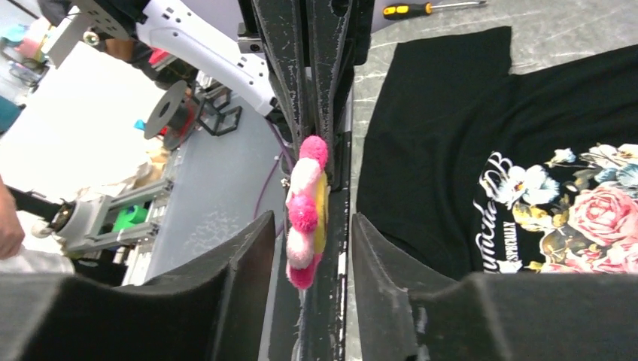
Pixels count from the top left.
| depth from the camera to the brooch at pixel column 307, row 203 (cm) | 12.2 |
